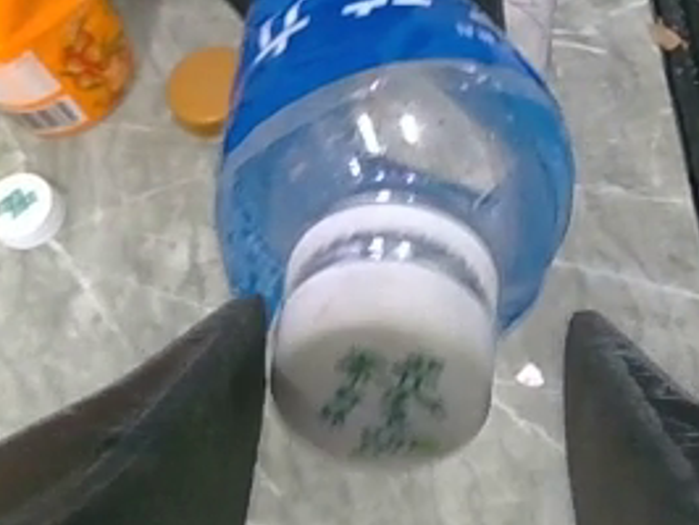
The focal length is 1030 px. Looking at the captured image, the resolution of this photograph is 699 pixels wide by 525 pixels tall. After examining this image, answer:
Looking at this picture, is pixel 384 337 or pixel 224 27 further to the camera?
pixel 224 27

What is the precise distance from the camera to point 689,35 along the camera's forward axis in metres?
0.418

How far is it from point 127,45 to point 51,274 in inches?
4.15

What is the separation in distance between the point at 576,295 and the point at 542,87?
251mm

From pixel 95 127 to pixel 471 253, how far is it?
349 millimetres

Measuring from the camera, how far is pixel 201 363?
0.121 metres

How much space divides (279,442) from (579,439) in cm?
27.5

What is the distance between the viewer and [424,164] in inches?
5.76

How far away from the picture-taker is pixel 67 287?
0.433 metres

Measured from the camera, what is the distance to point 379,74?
0.144m

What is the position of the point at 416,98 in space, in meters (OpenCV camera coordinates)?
(0.010, -0.023, 0.145)

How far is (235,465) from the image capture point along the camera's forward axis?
0.130 metres

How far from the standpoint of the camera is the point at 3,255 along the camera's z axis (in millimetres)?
445

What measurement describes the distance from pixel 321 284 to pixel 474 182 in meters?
0.029

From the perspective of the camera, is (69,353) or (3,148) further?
(3,148)

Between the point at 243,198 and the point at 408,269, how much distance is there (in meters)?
0.038

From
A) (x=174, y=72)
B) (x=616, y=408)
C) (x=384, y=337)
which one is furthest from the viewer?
(x=174, y=72)

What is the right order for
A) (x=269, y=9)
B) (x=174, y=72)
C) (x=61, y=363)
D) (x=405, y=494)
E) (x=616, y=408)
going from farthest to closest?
(x=174, y=72)
(x=61, y=363)
(x=405, y=494)
(x=269, y=9)
(x=616, y=408)

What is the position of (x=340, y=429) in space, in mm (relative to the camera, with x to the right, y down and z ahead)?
(-1, 22, 138)

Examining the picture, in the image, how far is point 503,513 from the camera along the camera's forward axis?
36.5 cm

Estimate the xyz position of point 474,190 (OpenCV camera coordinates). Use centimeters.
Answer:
(1.8, -1.0, 14.7)

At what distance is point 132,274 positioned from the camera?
43.0 centimetres

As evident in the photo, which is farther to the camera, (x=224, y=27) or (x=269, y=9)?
(x=224, y=27)
